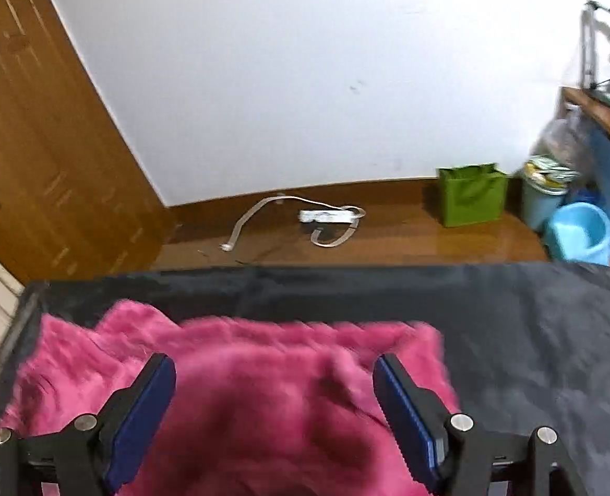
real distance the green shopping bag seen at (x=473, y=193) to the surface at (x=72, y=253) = 1.8 metres
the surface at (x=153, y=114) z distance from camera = 1.3 metres
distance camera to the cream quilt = can't see any cream quilt
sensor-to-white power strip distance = 1.5 metres
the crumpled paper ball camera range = not found
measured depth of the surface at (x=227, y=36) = 1.1 metres
